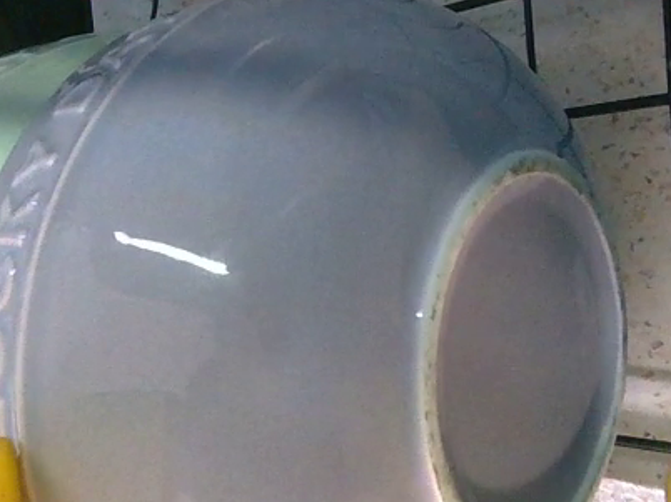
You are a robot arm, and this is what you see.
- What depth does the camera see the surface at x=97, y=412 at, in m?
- I'd say 0.087 m.
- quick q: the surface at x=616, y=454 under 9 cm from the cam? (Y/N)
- N
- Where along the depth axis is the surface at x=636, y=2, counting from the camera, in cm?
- The depth is 18.3 cm.
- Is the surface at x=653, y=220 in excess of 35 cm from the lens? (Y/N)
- N
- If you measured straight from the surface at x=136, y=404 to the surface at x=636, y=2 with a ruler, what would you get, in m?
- Somewhere around 0.175 m.
